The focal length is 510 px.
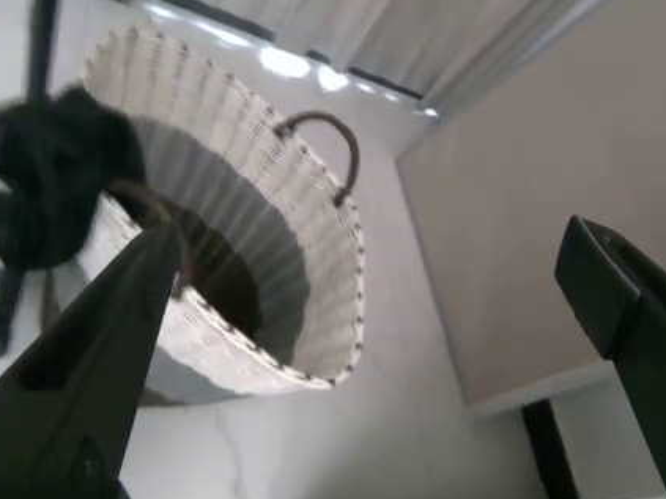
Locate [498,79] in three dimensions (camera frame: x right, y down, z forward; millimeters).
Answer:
(447, -460, 1372)

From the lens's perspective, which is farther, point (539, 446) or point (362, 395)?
point (539, 446)

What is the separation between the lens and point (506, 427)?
130.0cm

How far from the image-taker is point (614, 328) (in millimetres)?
165

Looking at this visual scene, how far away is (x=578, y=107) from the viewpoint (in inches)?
46.38

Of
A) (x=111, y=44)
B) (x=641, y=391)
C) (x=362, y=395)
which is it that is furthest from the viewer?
(x=362, y=395)

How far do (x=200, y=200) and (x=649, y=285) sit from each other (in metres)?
0.82

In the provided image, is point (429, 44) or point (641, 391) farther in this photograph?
point (429, 44)

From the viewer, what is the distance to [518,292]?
1199mm

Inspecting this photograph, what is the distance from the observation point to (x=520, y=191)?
1.25m

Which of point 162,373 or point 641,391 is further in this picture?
point 162,373

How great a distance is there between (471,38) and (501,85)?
36.4 centimetres

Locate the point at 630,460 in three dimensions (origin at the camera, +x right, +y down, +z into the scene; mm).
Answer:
(649, 461, 1104)

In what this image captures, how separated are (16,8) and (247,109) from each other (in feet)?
2.53

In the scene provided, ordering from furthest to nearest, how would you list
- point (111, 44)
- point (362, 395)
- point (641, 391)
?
point (362, 395) → point (111, 44) → point (641, 391)

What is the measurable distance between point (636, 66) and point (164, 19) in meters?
1.16

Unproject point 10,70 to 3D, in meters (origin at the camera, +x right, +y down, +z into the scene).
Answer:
(-0.664, -0.369, 1.032)

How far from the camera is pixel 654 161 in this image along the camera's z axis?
1.03 meters

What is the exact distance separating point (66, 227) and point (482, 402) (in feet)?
3.34

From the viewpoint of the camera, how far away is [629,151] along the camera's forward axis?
1071 mm

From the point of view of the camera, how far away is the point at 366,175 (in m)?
1.48

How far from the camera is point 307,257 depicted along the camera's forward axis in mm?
795

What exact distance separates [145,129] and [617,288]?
30.29 inches
